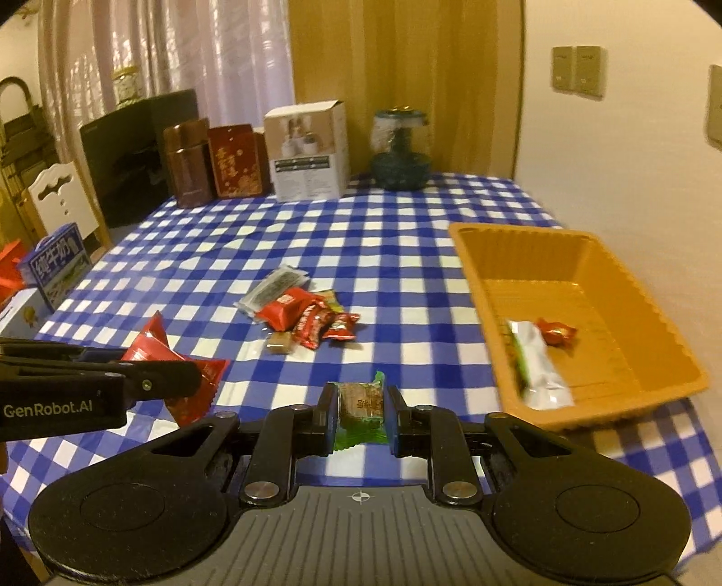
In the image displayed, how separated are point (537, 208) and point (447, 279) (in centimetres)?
33.7

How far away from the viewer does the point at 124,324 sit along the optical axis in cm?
36.5

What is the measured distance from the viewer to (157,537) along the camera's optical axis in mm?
39

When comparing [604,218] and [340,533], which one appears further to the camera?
[604,218]

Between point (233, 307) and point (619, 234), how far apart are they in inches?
20.75

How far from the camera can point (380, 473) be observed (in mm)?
223

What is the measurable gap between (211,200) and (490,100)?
668mm

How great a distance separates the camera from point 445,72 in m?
0.572

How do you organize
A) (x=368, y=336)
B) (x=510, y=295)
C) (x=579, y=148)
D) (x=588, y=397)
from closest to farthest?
1. (x=588, y=397)
2. (x=368, y=336)
3. (x=510, y=295)
4. (x=579, y=148)

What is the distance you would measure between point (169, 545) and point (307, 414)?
0.203 ft

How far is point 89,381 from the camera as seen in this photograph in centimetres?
8.0

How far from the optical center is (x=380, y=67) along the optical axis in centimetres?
57.4

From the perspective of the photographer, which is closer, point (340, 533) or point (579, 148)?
point (340, 533)

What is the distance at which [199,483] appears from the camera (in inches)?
2.16

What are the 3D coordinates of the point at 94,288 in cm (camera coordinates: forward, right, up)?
(43.5, -44.2, 4.1)

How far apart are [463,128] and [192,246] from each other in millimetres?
615

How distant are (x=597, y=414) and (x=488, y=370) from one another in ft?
0.411

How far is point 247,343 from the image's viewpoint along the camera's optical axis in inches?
13.38

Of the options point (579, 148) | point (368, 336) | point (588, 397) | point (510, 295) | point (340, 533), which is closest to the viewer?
point (340, 533)

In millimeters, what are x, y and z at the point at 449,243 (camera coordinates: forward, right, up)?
(476, 131, 101)

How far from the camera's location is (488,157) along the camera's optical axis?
0.694m

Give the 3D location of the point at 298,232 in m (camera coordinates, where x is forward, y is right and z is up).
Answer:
(0.531, -0.100, 0.130)

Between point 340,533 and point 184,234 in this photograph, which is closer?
point 340,533
